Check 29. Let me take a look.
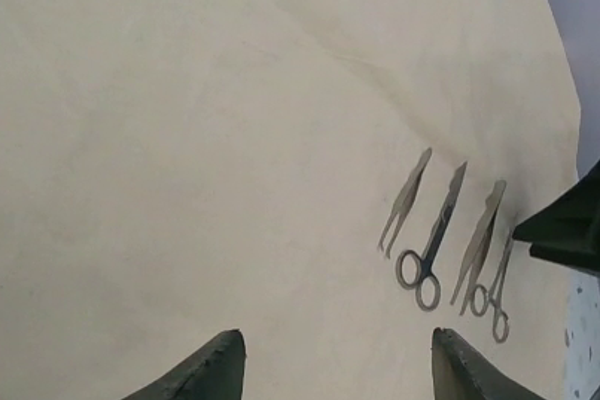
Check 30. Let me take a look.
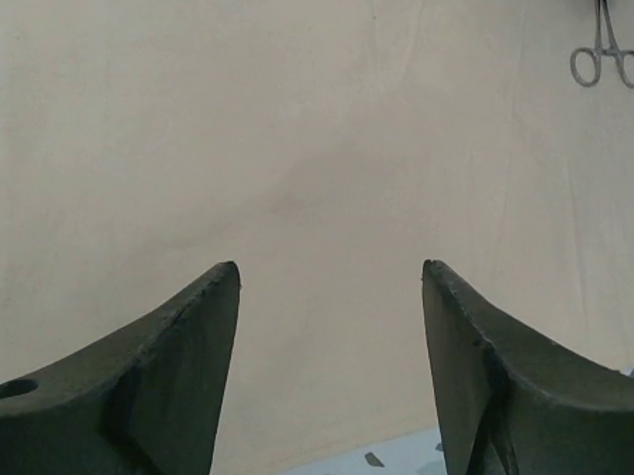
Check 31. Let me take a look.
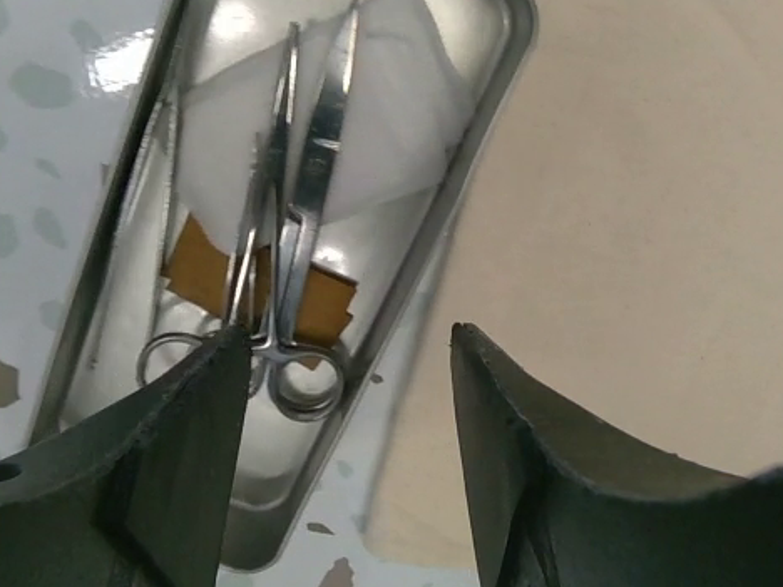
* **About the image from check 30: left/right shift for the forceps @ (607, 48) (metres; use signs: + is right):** 0.186
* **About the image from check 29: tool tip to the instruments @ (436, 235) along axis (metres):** 0.219
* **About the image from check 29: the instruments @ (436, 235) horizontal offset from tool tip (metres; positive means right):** 0.060
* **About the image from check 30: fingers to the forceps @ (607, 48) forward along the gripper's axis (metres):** 0.251
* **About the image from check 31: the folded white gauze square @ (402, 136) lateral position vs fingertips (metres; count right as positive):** 0.013
